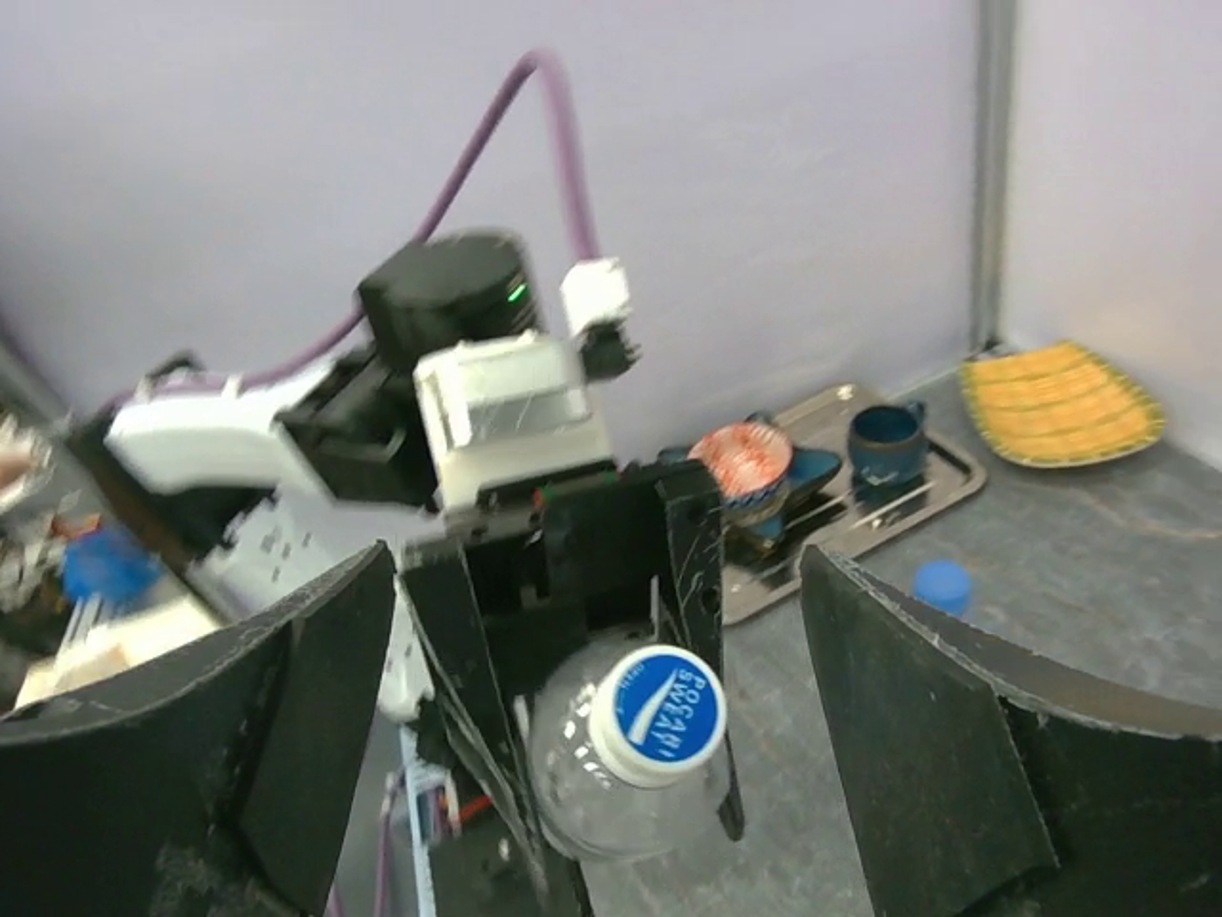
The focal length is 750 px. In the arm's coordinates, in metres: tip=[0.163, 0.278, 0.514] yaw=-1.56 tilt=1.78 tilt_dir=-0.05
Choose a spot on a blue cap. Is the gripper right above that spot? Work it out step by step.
Blue cap: pixel (940, 583)
Where the gripper would land: (647, 687)
Offset right in the image ≈ 0.138 m
Offset up in the image ≈ 0.207 m
Image right, in the arm's axes = (cos(yaw), sin(yaw)) = (cos(-1.56), sin(-1.56)) = (0.011, -1.000)
Image up, in the arm's axes = (-sin(yaw), cos(yaw)) = (1.000, 0.011)
Move = offset right × image right + offset up × image up = 0.138 × (0.011, -1.000) + 0.207 × (1.000, 0.011) = (0.209, -0.136) m
Target = tip + move = (0.163, 0.278) + (0.209, -0.136) = (0.372, 0.142) m
Distance to move = √(0.209² + (-0.136)²) = 0.249 m
Lined up (within 0.02 m)? 0.249 ≥ 0.02, so no
